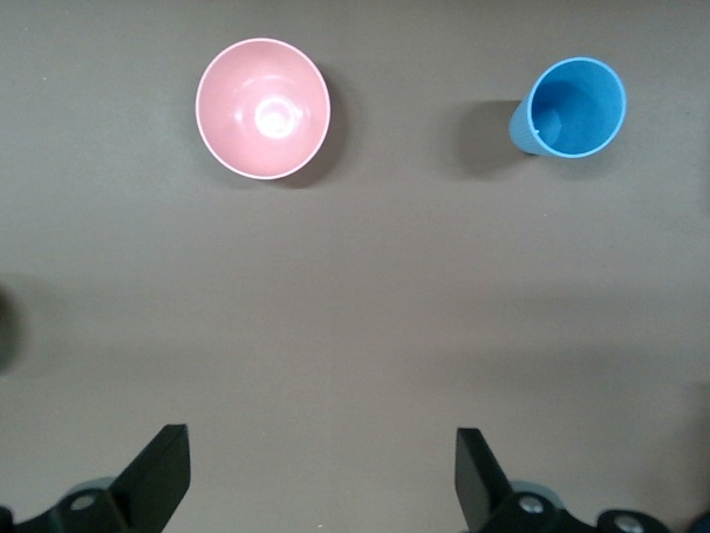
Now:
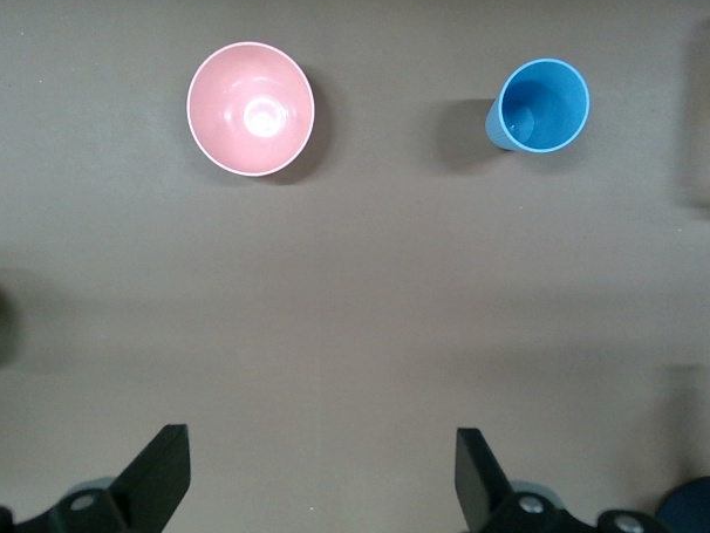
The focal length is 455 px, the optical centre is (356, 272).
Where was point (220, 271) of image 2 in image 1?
[229, 277]
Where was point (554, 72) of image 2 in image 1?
[587, 72]
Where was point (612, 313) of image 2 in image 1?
[639, 327]
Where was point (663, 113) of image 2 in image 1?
[699, 116]
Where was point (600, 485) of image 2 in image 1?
[623, 507]
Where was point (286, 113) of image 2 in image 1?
[300, 113]
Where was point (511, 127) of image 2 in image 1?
[537, 130]
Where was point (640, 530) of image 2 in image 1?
on the gripper
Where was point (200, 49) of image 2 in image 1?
[211, 46]
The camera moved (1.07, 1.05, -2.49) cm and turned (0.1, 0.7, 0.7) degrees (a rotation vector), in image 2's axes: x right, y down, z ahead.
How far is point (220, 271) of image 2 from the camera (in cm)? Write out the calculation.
Same point in image 1: (229, 277)
Lens distortion: small
Without the rotation = (229, 277) rotated by (-0.1, -0.7, -0.7) degrees = (223, 279)
Parallax in y = 279 - 271 = 8 px, too small to triangulate
Depth by eye ≈ 55.6 cm
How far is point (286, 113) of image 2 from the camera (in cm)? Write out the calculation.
Same point in image 1: (300, 113)
Lens distortion: small
Without the rotation = (300, 113) rotated by (-0.1, -0.7, -0.7) degrees = (292, 114)
Parallax in x = 292 - 286 = 6 px, too small to triangulate
Depth by eye ≈ 51.2 cm
